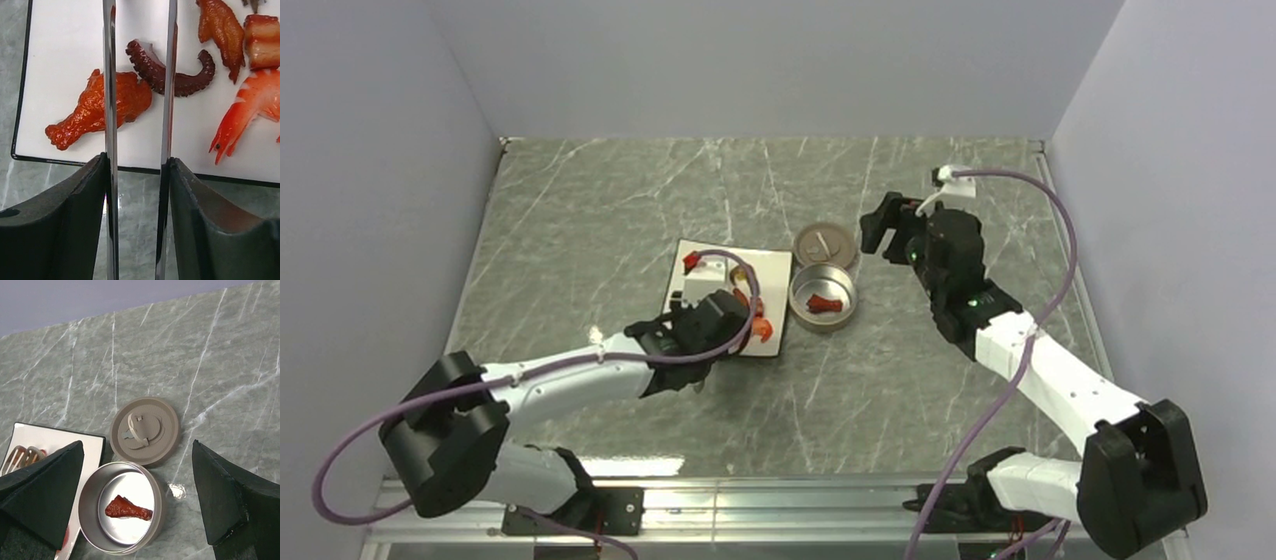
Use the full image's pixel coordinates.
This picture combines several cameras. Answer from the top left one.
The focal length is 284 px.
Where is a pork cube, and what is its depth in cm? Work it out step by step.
Position in the image: (262, 40)
Edge pixels: (261, 15), (265, 68)
Size in the image = √((265 − 261)² + (68 − 15)²) = 53 px
Physical size ≈ 3.3 cm
Depth = focal length × physical size / size in the image = 284 × 3.3 / 53 = 17.7 cm
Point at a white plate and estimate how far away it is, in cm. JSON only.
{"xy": [64, 26], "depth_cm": 19.8}
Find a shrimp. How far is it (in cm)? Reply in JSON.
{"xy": [259, 108], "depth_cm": 18.5}
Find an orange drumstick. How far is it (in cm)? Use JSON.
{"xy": [82, 116], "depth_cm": 18.0}
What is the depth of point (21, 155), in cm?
18.9
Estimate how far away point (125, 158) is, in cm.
19.6
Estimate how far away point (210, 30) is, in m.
0.19
